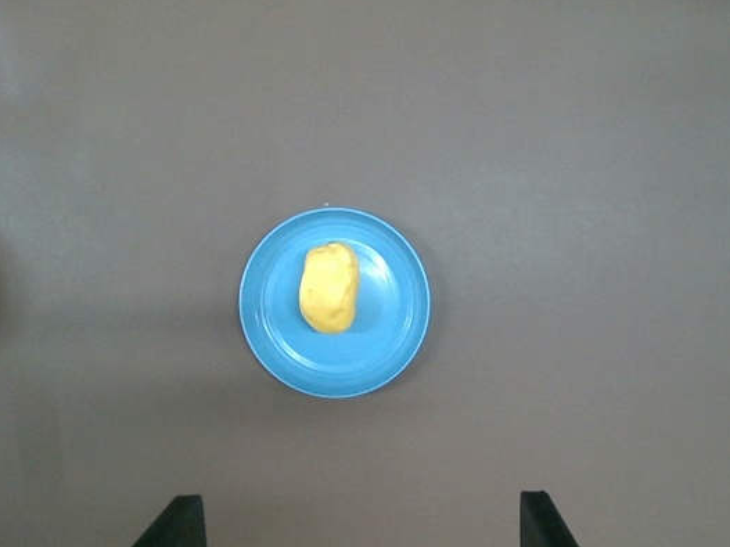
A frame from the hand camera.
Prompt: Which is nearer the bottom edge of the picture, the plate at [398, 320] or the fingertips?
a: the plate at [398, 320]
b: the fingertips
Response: b

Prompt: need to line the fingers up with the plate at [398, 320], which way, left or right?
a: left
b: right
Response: b

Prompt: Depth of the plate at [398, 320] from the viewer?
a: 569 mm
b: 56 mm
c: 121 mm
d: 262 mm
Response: a

